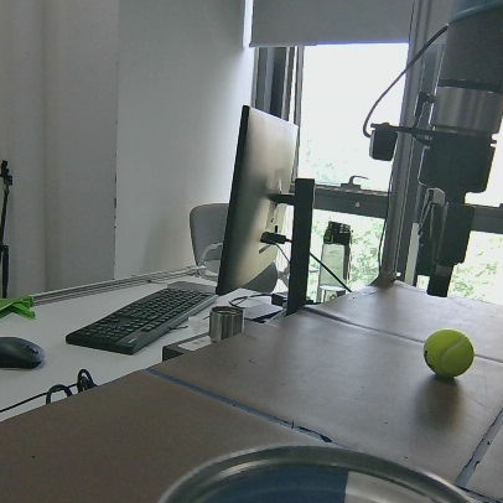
How wide does the fuzzy neon yellow-green tennis ball measure?

roughly 64 millimetres

the depth at the fuzzy neon yellow-green tennis ball?

773 millimetres, roughly.

